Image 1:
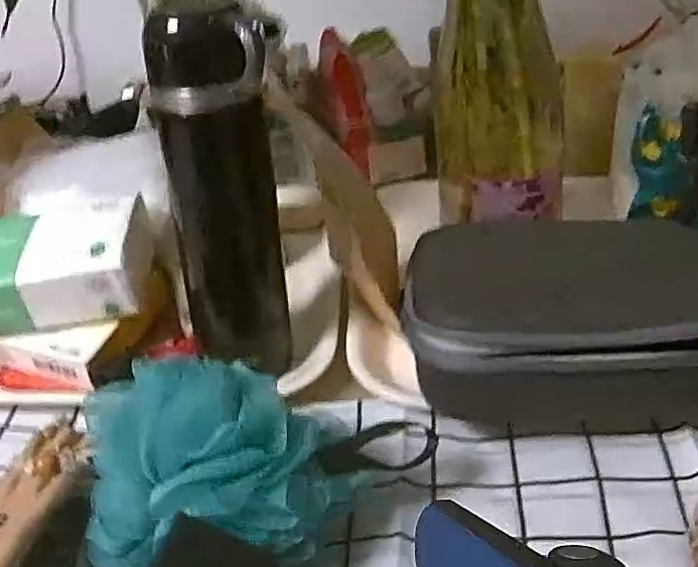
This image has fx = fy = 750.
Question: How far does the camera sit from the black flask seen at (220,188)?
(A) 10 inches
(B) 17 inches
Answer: (B)

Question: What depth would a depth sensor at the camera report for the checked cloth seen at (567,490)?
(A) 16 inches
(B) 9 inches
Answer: (A)

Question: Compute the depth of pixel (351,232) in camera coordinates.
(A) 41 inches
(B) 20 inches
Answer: (B)

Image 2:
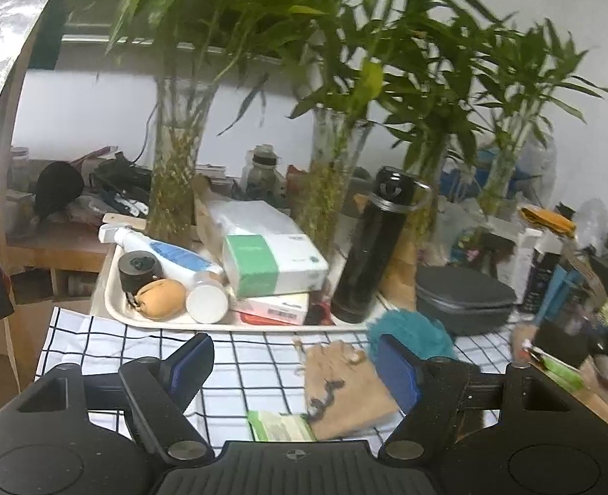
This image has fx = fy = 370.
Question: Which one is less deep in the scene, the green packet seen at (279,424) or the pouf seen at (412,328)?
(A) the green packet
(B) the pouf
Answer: (A)

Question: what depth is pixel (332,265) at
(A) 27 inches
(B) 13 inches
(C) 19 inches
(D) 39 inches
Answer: (A)

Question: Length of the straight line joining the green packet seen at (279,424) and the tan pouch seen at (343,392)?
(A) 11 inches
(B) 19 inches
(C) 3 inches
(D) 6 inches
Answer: (C)

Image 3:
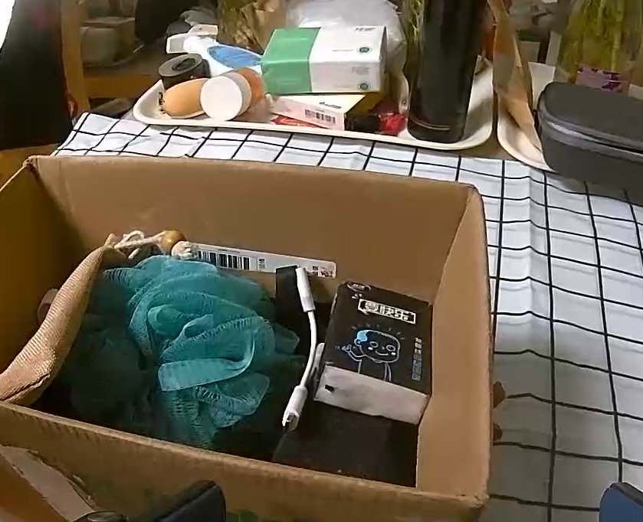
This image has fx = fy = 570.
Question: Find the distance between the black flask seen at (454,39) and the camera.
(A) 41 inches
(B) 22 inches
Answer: (B)

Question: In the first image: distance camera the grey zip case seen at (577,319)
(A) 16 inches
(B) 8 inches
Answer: (A)

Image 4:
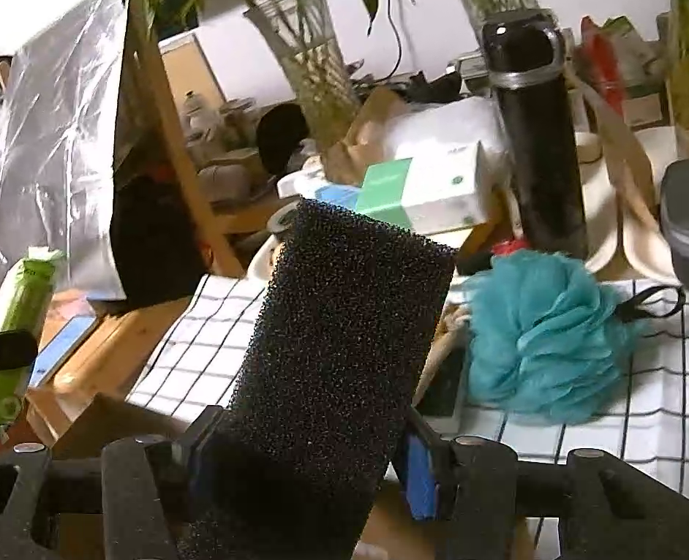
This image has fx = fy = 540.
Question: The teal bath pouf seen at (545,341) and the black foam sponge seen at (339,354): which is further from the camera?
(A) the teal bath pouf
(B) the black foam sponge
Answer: (A)

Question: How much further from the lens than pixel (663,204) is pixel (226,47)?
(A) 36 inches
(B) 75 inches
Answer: (A)

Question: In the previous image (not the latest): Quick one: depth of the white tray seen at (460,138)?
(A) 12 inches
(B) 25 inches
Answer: (B)

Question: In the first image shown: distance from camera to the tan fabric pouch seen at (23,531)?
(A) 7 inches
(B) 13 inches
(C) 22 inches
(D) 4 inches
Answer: (B)

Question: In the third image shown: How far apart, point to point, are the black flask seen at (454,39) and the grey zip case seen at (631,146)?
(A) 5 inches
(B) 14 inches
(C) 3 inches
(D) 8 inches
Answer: (D)

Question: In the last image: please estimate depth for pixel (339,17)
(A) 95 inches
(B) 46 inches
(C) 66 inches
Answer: (B)

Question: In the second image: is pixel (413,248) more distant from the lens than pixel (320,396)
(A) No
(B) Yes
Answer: (B)

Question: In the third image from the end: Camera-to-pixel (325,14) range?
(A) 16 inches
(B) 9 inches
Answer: (A)

